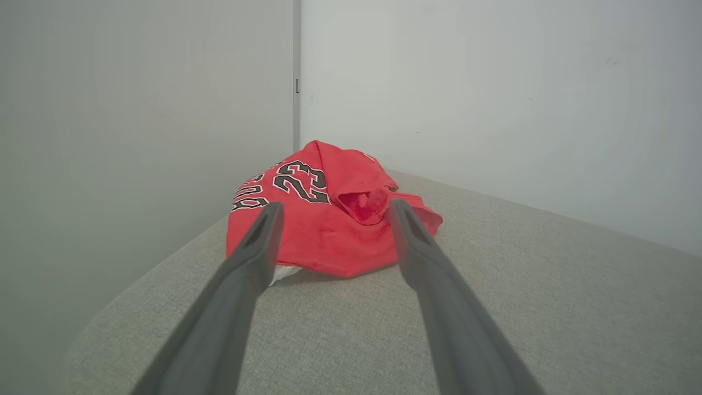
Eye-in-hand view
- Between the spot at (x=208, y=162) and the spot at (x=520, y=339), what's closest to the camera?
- the spot at (x=520, y=339)
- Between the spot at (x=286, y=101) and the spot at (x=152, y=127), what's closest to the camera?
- the spot at (x=152, y=127)
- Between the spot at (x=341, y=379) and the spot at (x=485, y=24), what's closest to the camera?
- the spot at (x=341, y=379)
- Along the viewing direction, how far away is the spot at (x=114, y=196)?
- 39.5 centimetres
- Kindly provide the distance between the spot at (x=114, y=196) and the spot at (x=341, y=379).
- 42.4 centimetres
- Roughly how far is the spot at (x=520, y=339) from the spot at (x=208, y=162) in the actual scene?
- 56.0 centimetres
